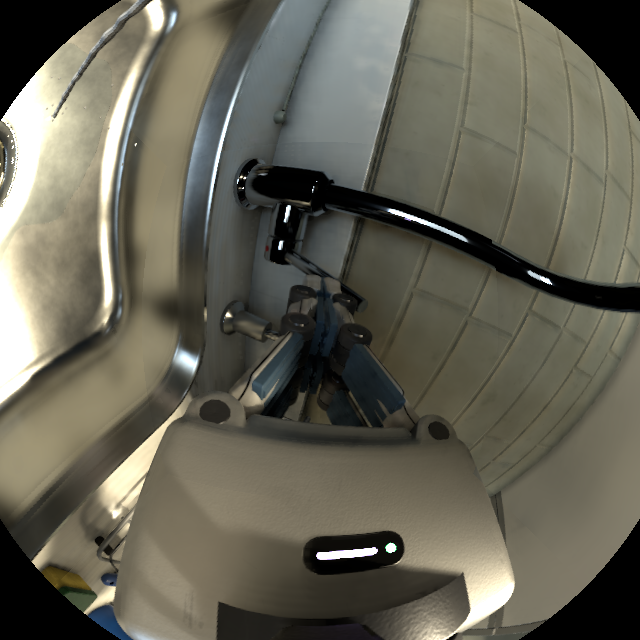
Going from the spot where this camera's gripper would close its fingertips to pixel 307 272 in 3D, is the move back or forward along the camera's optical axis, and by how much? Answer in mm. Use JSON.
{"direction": "forward", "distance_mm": 26}

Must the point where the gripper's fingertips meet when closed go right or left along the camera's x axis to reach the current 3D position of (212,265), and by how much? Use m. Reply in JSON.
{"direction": "left", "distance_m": 0.096}

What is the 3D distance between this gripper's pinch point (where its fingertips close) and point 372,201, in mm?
101

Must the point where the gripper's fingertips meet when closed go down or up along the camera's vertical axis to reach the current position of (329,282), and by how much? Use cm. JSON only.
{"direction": "up", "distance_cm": 2.3}

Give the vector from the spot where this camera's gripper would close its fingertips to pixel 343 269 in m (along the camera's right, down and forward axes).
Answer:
(0.029, -0.054, 0.092)

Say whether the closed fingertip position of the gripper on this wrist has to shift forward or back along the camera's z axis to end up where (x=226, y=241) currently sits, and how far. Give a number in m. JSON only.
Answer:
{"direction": "forward", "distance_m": 0.046}

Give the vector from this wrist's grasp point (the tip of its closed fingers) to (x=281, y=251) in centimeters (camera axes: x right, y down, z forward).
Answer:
(-3.1, -5.9, 4.2)

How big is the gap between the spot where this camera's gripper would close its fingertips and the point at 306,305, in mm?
39

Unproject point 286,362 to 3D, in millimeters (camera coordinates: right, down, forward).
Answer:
(-11, 14, 74)

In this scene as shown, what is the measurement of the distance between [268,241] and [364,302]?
107 millimetres

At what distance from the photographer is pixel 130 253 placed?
19.5 cm

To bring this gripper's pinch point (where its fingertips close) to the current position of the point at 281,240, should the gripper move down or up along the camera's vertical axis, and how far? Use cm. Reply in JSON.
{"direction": "up", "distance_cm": 6.8}

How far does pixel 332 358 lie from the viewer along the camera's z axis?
10.2 centimetres

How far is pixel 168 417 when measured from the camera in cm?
18.2

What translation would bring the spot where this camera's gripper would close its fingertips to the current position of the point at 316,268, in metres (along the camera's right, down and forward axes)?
(0.000, -0.038, 0.021)

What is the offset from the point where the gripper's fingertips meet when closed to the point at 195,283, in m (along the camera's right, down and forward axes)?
(-0.113, -0.033, 0.039)

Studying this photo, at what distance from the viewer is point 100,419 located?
13.3 centimetres

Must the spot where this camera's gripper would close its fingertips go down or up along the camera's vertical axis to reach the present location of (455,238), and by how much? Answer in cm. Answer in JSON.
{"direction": "up", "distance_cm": 6.2}
